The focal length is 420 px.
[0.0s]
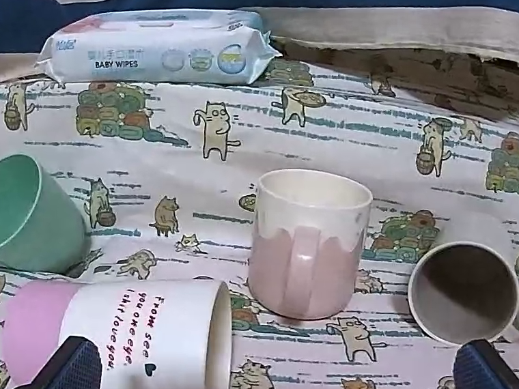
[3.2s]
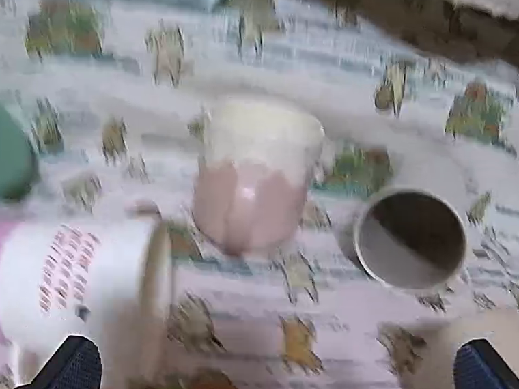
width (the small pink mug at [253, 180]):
7 centimetres
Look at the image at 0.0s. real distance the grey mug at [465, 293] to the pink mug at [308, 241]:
17 centimetres
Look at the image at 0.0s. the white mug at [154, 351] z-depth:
16 centimetres
